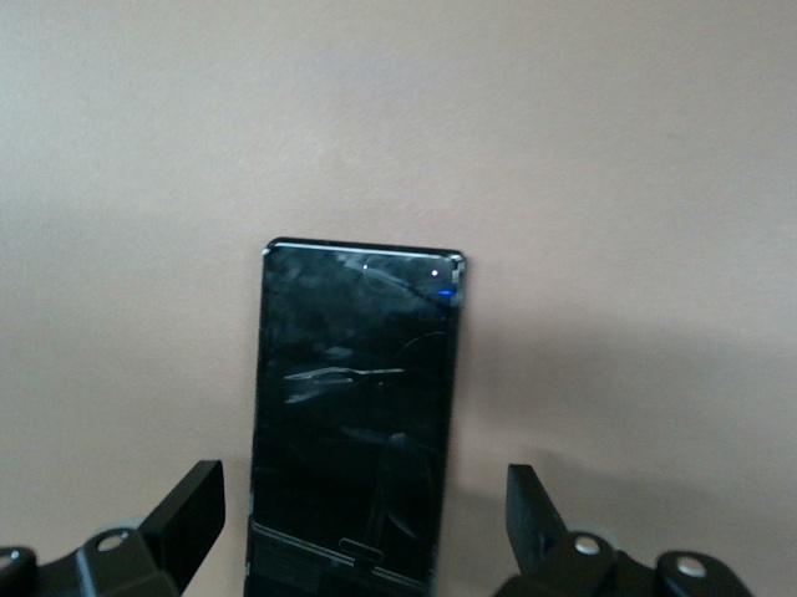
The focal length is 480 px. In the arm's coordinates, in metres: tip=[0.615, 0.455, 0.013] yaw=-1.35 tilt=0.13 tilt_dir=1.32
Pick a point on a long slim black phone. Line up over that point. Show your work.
Long slim black phone: pixel (356, 411)
Going straight down, the gripper lands at: (375, 463)
Offset right in the picture ≈ -0.006 m
Offset up in the picture ≈ 0.020 m
Picture right, in the arm's axes = (cos(yaw), sin(yaw)) = (cos(-1.35), sin(-1.35)) = (0.219, -0.976)
Picture up, in the arm's axes = (-sin(yaw), cos(yaw)) = (0.976, 0.219)
Move = offset right × picture right + offset up × picture up = -0.006 × (0.219, -0.976) + 0.020 × (0.976, 0.219) = (0.018, 0.010) m
New position = tip + move = (0.615, 0.455) + (0.018, 0.010) = (0.633, 0.465) m
Distance to move = √(0.018² + 0.010²) = 0.021 m
Lined up before the move (within 0.02 m)? 0.021 ≥ 0.02, so no
